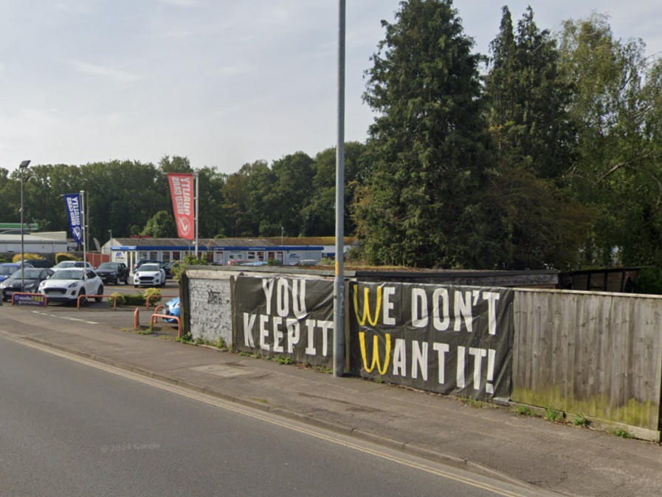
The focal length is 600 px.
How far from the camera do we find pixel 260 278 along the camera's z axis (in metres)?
13.8

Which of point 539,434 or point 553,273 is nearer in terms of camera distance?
point 539,434

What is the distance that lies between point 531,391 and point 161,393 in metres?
6.11

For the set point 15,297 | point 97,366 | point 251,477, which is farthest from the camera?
point 15,297

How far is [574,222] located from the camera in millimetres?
31504

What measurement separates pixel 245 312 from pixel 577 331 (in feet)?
25.4

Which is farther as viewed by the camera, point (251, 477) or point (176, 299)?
point (176, 299)

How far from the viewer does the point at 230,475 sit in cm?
637

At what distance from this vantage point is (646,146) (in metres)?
35.4

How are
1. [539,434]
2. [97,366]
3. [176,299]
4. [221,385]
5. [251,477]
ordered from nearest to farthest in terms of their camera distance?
[251,477] → [539,434] → [221,385] → [97,366] → [176,299]

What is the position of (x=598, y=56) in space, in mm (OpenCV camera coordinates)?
(15965, -11500, 37090)

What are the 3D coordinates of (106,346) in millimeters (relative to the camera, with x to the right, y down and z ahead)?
(-5683, 2488, 14920)

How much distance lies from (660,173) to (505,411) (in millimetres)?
29966

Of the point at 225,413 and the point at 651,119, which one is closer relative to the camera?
the point at 225,413

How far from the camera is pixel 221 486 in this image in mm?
6022

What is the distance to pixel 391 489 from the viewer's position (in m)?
6.20

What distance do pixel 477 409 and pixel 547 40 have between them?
32610 millimetres

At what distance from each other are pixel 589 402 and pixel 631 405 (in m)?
0.56

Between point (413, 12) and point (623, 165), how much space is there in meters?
15.5

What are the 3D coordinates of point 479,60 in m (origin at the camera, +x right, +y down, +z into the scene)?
(7.08, -8.99, 29.32)

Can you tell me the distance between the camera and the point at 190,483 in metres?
6.06

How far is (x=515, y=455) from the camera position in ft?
23.9

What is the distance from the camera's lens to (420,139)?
95.3ft
